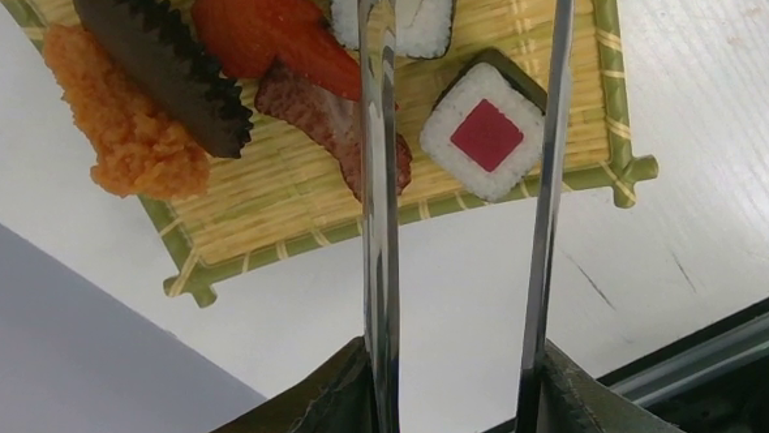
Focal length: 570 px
Query: What's the forward offset of the brown strip at (325, 112) from the fingertips along the tool axis? Give it in mm.
Result: 109
Query: How deep is the orange shrimp at (129, 132) relative to the fingertips, in the gripper's pointing direction? Give it in mm.
Result: 89
Query: Along the approach direction, how far is the red-centred sushi block at (486, 132) past the fingertips? Give it in mm.
Result: 92
Query: Relative to the TCP, is the orange shrimp at (129, 132) off to the right? Yes or no?
Result: no
